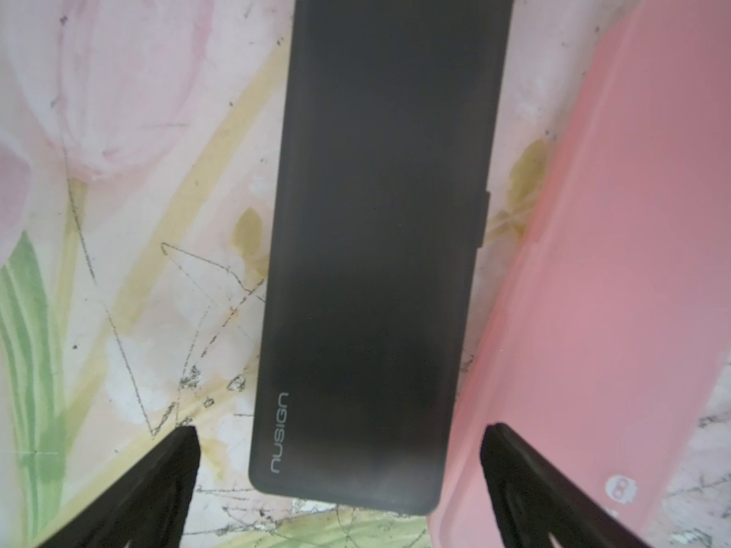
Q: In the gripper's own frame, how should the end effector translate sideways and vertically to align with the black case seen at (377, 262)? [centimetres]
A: right 1.2 cm; up 4.4 cm
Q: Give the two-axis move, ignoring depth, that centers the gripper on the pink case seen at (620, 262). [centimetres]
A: right 9.7 cm; up 4.1 cm
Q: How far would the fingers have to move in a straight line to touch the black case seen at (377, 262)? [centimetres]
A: 5.4 cm
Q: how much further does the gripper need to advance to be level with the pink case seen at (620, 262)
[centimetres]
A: 3.3 cm
